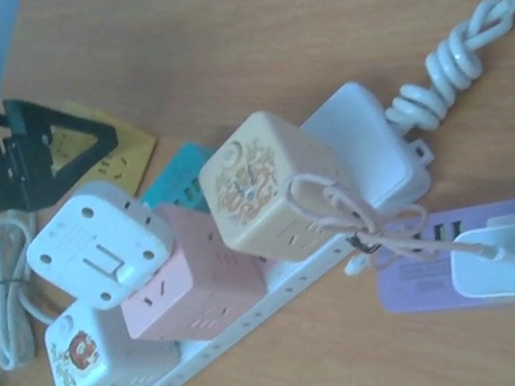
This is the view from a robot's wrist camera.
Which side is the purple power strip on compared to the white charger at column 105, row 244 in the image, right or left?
Right
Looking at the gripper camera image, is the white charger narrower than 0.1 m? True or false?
True
